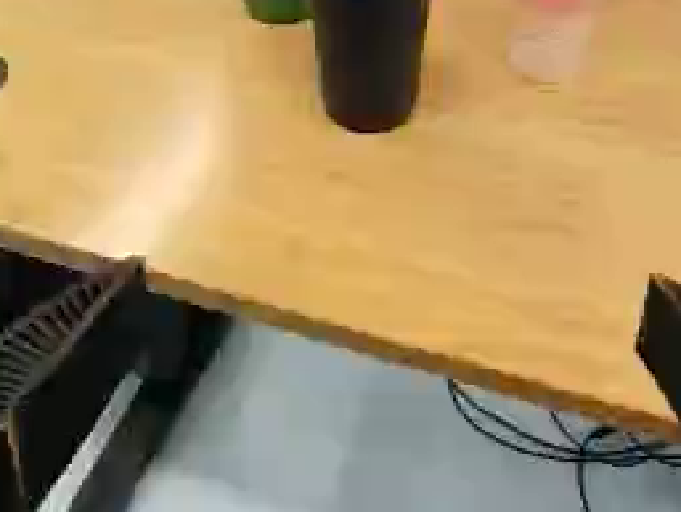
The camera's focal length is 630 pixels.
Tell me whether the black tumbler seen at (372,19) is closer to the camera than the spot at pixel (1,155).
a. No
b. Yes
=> b
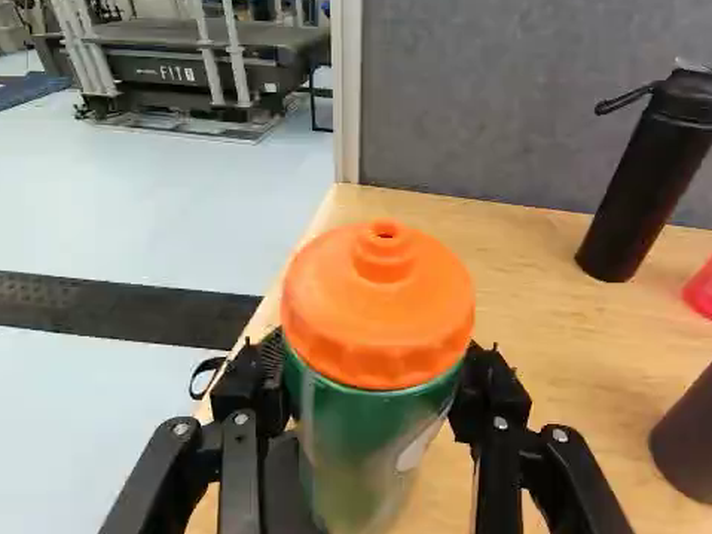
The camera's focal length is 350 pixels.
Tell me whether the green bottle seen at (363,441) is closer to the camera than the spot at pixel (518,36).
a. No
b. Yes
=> b
